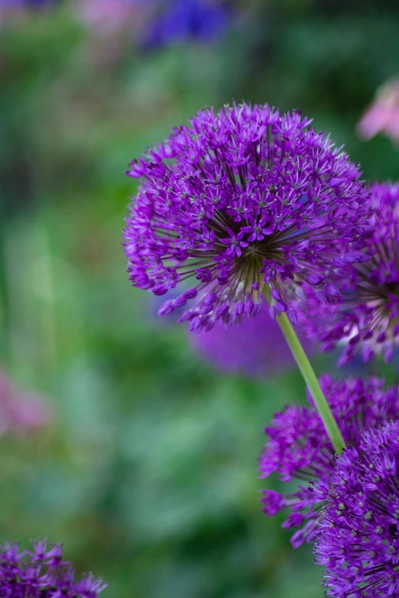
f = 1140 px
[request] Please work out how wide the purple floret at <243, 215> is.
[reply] Looks like 9.2 centimetres.
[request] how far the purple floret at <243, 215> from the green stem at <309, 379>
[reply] I'd say 6.6 centimetres.
